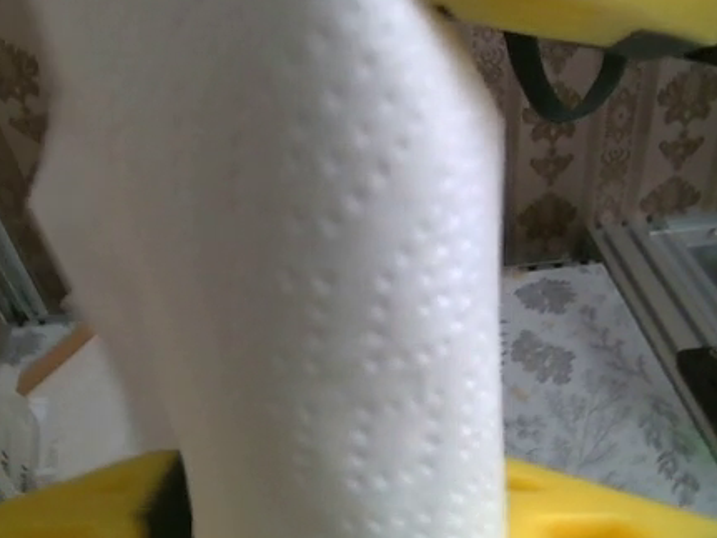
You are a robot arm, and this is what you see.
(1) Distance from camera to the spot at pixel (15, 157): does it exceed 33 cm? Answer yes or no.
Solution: Yes.
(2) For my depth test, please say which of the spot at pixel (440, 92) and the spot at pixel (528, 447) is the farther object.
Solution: spot at pixel (528, 447)
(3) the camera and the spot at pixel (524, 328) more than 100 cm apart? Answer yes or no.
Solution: No.
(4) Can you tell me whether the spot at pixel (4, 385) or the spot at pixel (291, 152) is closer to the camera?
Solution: spot at pixel (291, 152)
